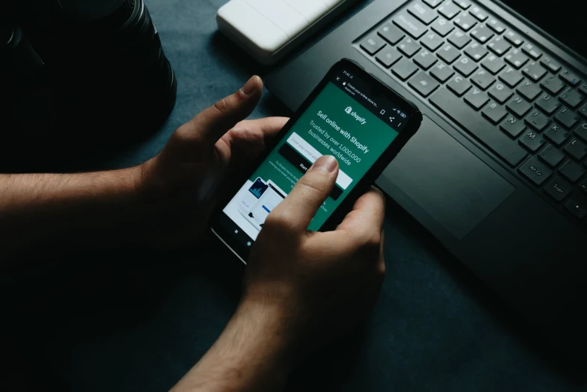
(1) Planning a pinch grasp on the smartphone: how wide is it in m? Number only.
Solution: 0.071
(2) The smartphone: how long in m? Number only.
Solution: 0.157
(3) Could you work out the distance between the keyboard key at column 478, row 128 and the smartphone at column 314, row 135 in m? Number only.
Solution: 0.124
